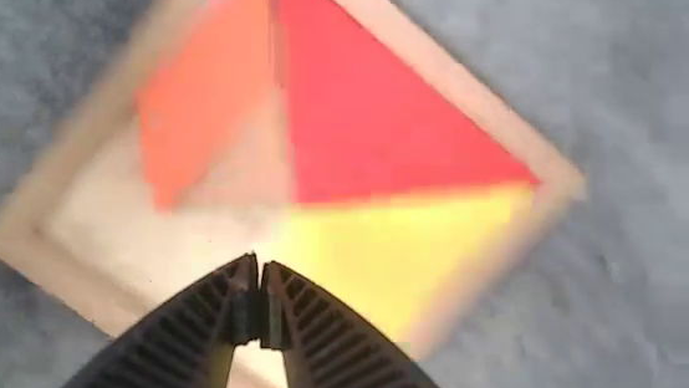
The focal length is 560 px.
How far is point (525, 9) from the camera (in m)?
0.157
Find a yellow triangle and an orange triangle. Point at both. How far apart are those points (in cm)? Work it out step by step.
Yellow triangle: pixel (403, 250), depth ≈ 16.0 cm
Orange triangle: pixel (210, 96), depth ≈ 14.9 cm
Gap in the image plane ≈ 6.8 cm
Depth gap = 16.0 - 14.9 = 1.1 cm
Distance = √(gap in the image plane² + depth gap²) = √(6.8² + 1.1²) = 6.9 cm
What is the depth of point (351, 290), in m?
0.163
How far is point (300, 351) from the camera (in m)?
0.098
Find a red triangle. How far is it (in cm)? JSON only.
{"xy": [378, 108], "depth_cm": 15.2}
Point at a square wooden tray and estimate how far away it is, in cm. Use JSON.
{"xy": [138, 76], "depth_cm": 14.9}
